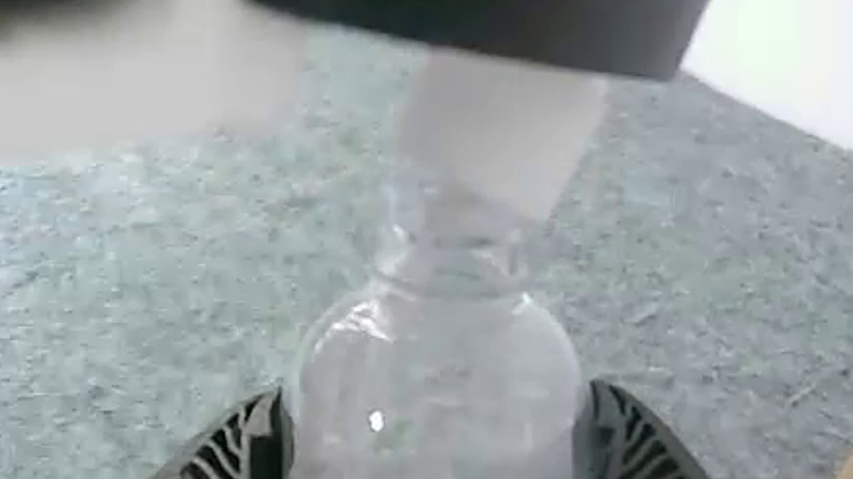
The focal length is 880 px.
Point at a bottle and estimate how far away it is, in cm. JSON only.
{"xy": [437, 395], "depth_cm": 11.9}
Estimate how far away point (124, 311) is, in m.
0.308
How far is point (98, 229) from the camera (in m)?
0.338
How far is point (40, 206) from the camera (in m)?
0.345
